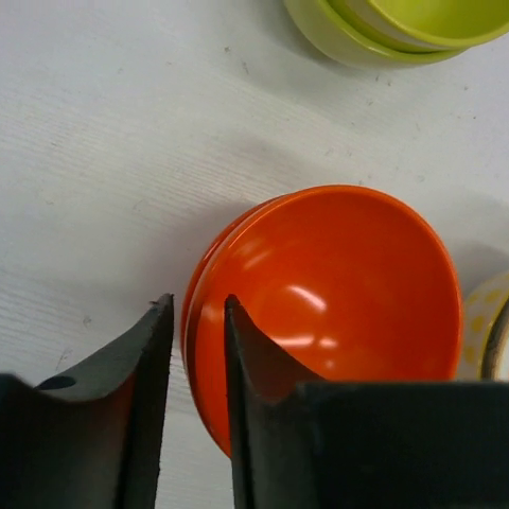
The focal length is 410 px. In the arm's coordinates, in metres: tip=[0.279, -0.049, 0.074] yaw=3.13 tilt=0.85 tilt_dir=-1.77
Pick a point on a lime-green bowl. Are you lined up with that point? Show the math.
Lime-green bowl: at (315, 18)
Where the gripper would land if lowered straight down: (194, 326)
Offset right in the picture ~ 0.053 m
Offset up in the picture ~ 0.125 m
Picture right, in the arm's axes = (cos(yaw), sin(yaw)) = (cos(3.13), sin(3.13)) = (-1.000, 0.012)
Picture up, in the arm's axes = (-sin(yaw), cos(yaw)) = (-0.012, -1.000)
Move = offset right * picture right + offset up * picture up = 0.053 * (-1.000, 0.012) + 0.125 * (-0.012, -1.000) = (-0.054, -0.124) m
Goal = tip + move = (0.279, -0.049) + (-0.054, -0.124) = (0.225, -0.173) m
Length of the move = sqrt((-0.054)**2 + (-0.124)**2) = 0.135 m
Lined up (within 0.02 m)? 0.135 >= 0.02, so no
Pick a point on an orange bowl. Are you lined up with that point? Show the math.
Orange bowl: at (336, 269)
Where the gripper would land if lowered straight down: (194, 326)
Offset right in the picture ~ 0.069 m
Offset up in the picture ~ 0.019 m
Picture right, in the arm's axes = (cos(yaw), sin(yaw)) = (cos(3.13), sin(3.13)) = (-1.000, 0.012)
Picture up, in the arm's axes = (-sin(yaw), cos(yaw)) = (-0.012, -1.000)
Move = offset right * picture right + offset up * picture up = 0.069 * (-1.000, 0.012) + 0.019 * (-0.012, -1.000) = (-0.069, -0.018) m
Goal = tip + move = (0.279, -0.049) + (-0.069, -0.018) = (0.210, -0.067) m
Length of the move = sqrt((-0.069)**2 + (-0.018)**2) = 0.071 m
Lined up (within 0.02 m)? 0.071 >= 0.02, so no
